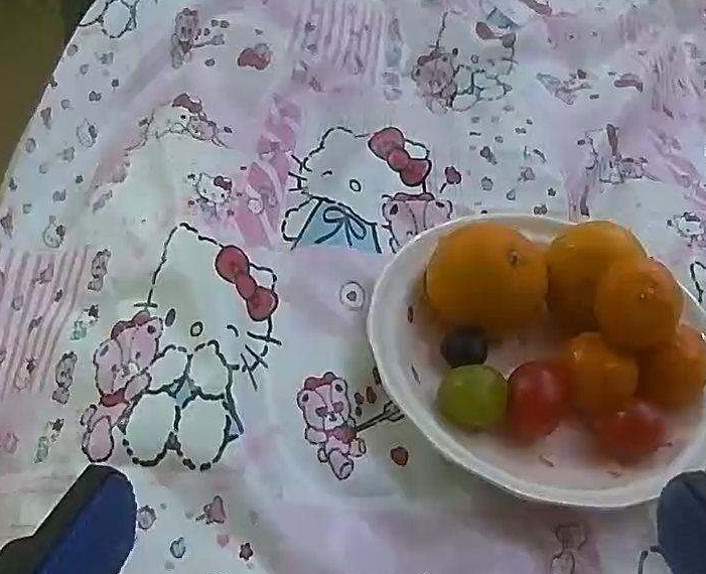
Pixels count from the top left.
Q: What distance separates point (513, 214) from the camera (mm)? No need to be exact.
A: About 366 mm.
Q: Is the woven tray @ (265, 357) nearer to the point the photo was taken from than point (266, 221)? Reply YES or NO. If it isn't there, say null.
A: null
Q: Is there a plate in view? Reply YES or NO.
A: YES.
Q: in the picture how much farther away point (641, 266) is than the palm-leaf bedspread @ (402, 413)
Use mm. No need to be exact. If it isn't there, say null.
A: null
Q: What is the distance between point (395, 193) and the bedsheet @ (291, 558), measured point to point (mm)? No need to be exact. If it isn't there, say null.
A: About 241 mm.
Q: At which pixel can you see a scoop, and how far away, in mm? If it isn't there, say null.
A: null
